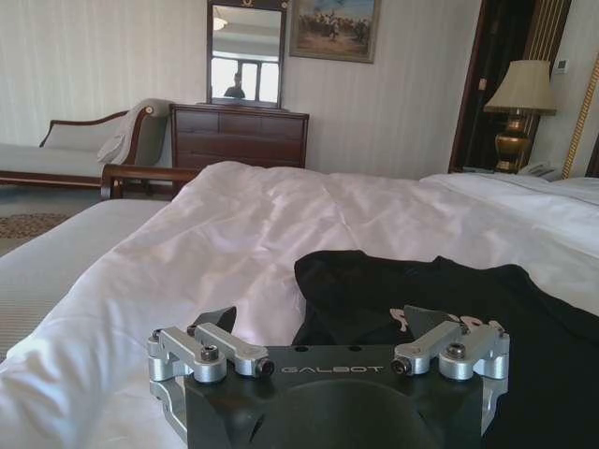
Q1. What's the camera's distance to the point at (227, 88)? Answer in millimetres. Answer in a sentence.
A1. The camera sees the point at (227, 88) at a depth of 3430 millimetres.

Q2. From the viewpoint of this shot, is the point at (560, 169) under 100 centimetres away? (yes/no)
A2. no

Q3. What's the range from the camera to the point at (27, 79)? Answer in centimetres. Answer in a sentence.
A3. The distance from the camera to the point at (27, 79) is 329.7 centimetres.

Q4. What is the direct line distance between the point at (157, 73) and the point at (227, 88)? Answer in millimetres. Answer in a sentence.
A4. The vector from the point at (157, 73) to the point at (227, 88) has a length of 648 millimetres.

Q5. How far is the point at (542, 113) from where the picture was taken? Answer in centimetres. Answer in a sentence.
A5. The z-distance from the camera to the point at (542, 113) is 240.4 centimetres.

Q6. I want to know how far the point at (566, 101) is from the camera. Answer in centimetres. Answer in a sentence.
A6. The estimated depth of the point at (566, 101) from the camera is 234.0 centimetres.

